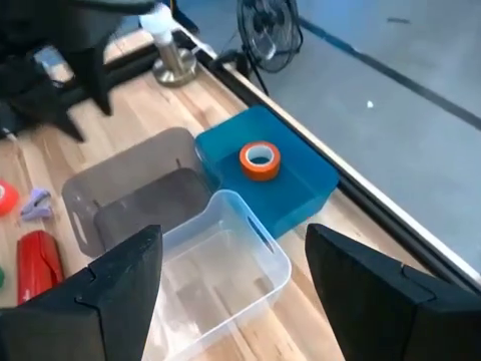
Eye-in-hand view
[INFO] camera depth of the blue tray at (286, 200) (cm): 47.8
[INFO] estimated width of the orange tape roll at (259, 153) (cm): 6.1
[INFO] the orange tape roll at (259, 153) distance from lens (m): 0.519
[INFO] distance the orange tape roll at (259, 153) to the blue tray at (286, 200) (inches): 3.5
